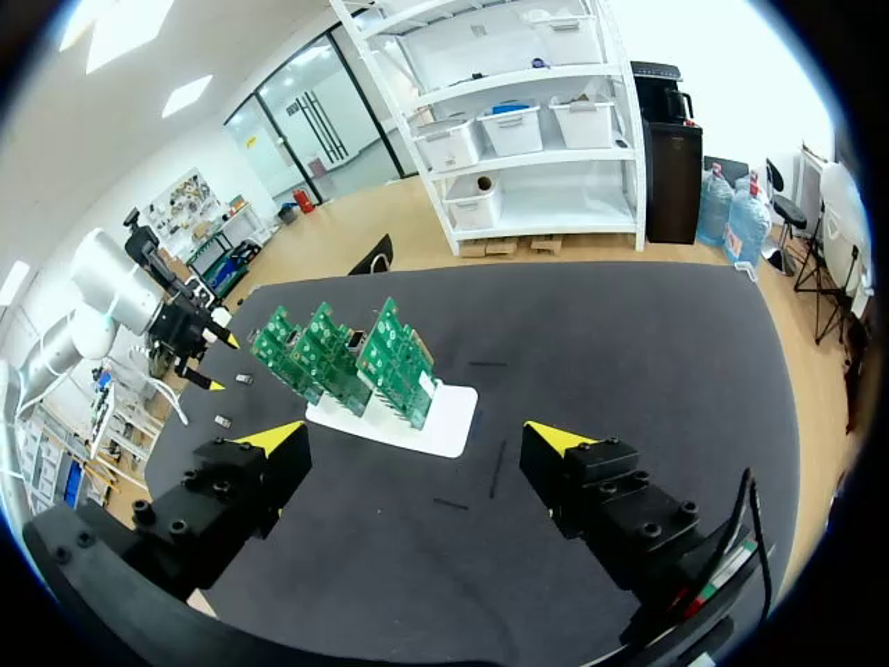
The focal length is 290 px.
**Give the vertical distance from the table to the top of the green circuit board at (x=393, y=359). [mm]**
Around 140 mm.

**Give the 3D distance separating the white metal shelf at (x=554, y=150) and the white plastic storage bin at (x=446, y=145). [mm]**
Around 506 mm.

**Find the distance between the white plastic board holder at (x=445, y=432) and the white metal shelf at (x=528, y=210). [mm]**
Around 1606 mm.

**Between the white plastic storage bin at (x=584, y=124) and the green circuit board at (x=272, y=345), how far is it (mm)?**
Around 1394 mm.

